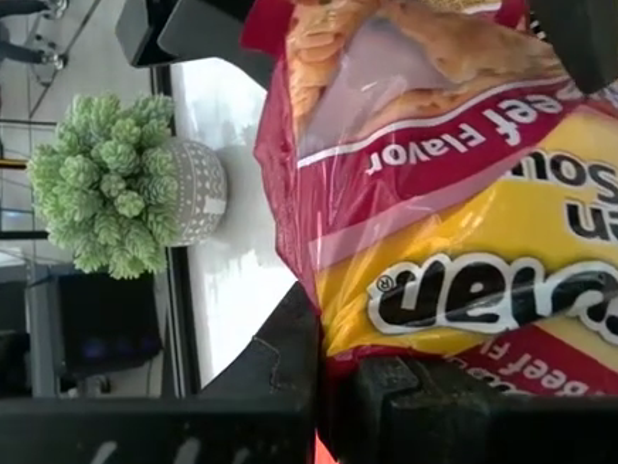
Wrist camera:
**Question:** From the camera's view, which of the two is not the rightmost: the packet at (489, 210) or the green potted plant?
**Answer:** the green potted plant

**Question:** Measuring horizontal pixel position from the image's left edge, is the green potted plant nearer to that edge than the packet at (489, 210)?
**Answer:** yes

